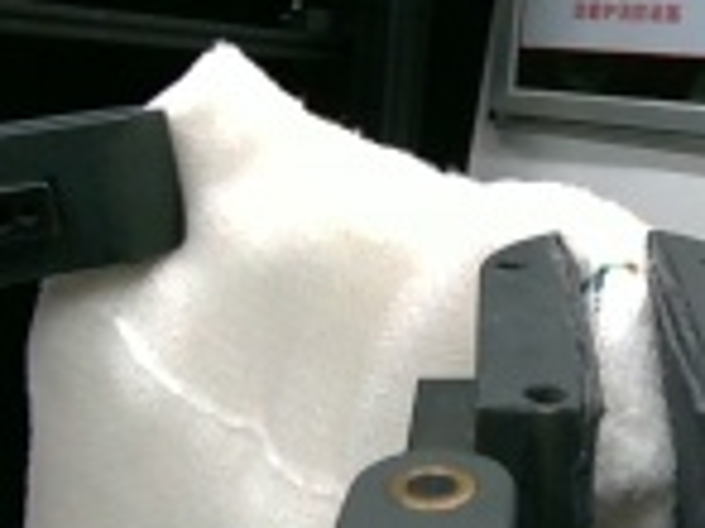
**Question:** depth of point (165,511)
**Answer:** 17.2cm.

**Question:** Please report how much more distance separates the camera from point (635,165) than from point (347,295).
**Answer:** Roughly 138.9cm.

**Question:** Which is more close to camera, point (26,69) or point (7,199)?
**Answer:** Point (7,199) is nearer the lens.

